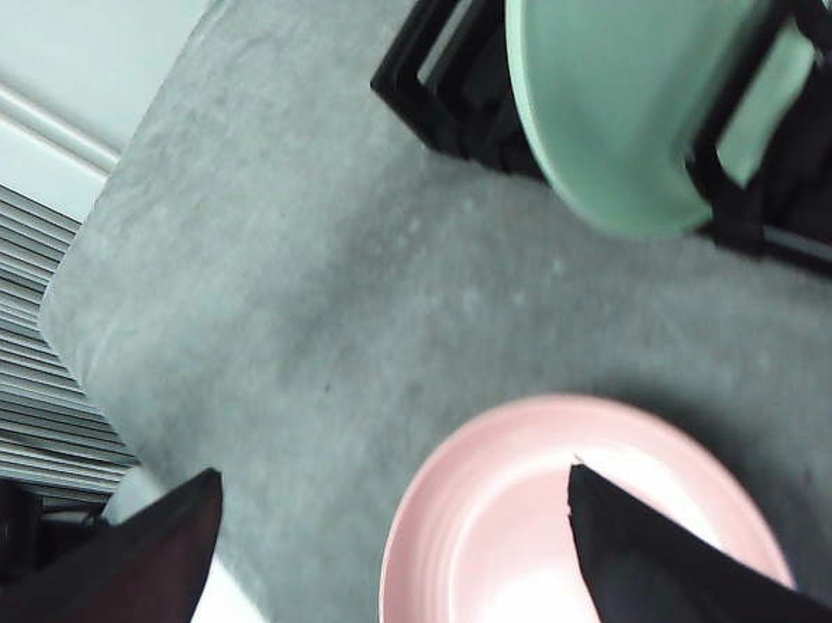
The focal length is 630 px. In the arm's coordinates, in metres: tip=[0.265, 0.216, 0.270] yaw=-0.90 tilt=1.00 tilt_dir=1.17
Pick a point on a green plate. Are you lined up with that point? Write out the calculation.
Green plate: at (617, 78)
Where the gripper would land, going straight down: (704, 587)
Error right in the picture ≈ 0.031 m (measured in the arm's xy plane; from this camera angle, the point appears left of the landing spot)
Error up in the picture ≈ 0.204 m
Picture right, in the arm's axes = (cos(yaw), sin(yaw)) = (cos(-0.90), sin(-0.90)) = (0.622, -0.783)
Picture up, in the arm's axes = (-sin(yaw), cos(yaw)) = (0.783, 0.622)
Move = error right * picture right + error up * picture up = 0.031 * (0.622, -0.783) + 0.204 * (0.783, 0.622) = (0.179, 0.103) m
New position = tip + move = (0.265, 0.216) + (0.179, 0.103) = (0.444, 0.319) m
Length of the move = sqrt(0.179^2 + 0.103^2) = 0.207 m
Lined up (within 0.02 m)? 0.207 >= 0.02, so no
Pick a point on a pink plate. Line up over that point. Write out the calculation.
Pink plate: at (483, 594)
Where the gripper would land, going straight down: (704, 587)
Error right in the picture ≈ -0.110 m
Error up in the picture ≈ 0.001 m
Picture right, in the arm's axes = (cos(yaw), sin(yaw)) = (cos(-0.90), sin(-0.90)) = (0.622, -0.783)
Picture up, in the arm's axes = (-sin(yaw), cos(yaw)) = (0.783, 0.622)
Move = error right * picture right + error up * picture up = -0.110 * (0.622, -0.783) + 0.001 * (0.783, 0.622) = (-0.068, 0.087) m
New position = tip + move = (0.265, 0.216) + (-0.068, 0.087) = (0.197, 0.303) m
Length of the move = sqrt((-0.068)^2 + 0.087^2) = 0.110 m
Lined up to begin with (within 0.02 m)? 0.110 >= 0.02, so no
